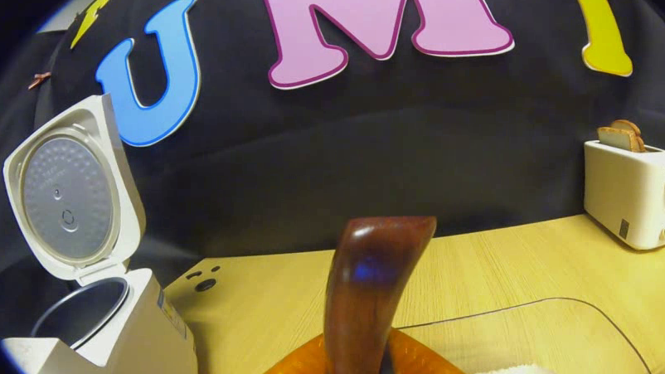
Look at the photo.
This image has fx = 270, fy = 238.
How far does the camera sit from the spot at (x=132, y=136)? -> approx. 41.2 centimetres
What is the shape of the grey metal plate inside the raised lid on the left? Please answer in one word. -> Round
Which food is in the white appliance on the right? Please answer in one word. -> Bread
So how far away from us is the spot at (x=191, y=259) in this picture? -> approx. 64.6 centimetres
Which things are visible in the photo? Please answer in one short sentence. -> An open white rice cooker, a white toaster holding bread, a curved dark brown handle above a rounded orange object, a light wooden tabletop, and colourful letters on a black backdrop are visible.
